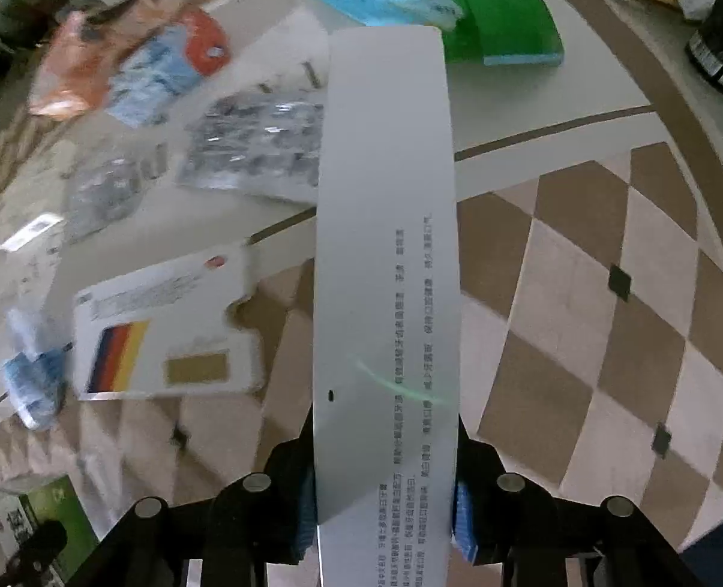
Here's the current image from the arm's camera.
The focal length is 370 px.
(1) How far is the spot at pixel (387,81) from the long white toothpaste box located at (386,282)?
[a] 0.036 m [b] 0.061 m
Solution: b
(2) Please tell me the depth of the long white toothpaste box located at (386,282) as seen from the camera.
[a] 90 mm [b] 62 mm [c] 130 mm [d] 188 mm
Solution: a
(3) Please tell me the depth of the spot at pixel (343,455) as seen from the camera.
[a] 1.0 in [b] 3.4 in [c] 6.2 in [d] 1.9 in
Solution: b
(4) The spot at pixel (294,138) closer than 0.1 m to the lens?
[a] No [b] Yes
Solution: a
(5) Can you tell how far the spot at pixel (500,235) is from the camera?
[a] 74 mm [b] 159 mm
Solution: b
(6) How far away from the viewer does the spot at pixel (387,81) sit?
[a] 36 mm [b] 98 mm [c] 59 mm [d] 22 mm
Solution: b
